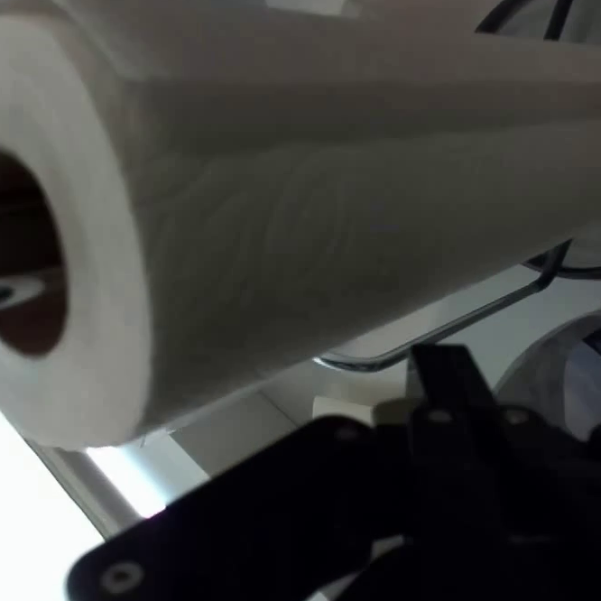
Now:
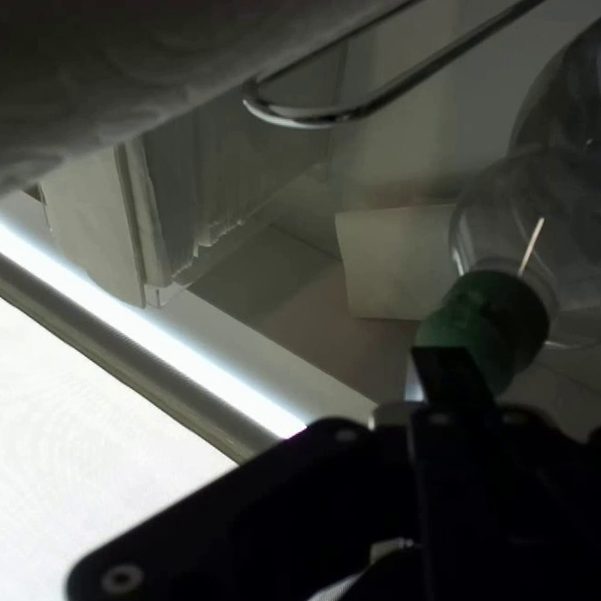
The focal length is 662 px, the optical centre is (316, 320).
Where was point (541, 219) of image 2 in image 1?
hidden
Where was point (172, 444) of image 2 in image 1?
hidden
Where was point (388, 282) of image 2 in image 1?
hidden
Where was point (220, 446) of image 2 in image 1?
hidden
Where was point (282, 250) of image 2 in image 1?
[256, 412]
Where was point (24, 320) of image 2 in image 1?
out of view
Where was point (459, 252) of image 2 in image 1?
hidden
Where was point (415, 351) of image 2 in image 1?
on the gripper
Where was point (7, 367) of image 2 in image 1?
out of view
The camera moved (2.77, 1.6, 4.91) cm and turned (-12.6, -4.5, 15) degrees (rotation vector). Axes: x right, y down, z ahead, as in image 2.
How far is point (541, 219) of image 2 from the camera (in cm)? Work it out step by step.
Match in image 1: hidden, so can't triangulate
Depth by eye: about 19.0 cm
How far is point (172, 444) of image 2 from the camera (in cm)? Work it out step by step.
Match in image 1: hidden, so can't triangulate
Depth by eye: about 55.7 cm
